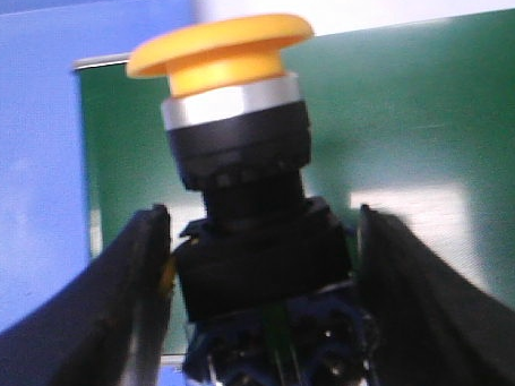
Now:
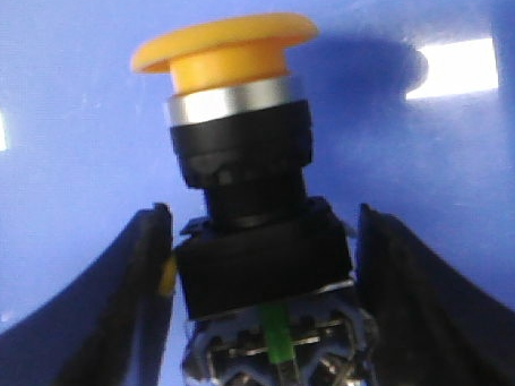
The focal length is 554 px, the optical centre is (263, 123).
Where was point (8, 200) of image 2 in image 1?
out of view
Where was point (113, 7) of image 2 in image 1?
out of view
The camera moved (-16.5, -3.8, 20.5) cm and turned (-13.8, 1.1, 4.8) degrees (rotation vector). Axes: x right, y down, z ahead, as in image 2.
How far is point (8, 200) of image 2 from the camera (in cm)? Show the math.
Same point in image 1: out of view, so can't triangulate
Estimated depth ≈ 17.8 cm
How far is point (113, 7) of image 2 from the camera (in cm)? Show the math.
Same point in image 1: out of view, so can't triangulate
Estimated depth ≈ 16.9 cm
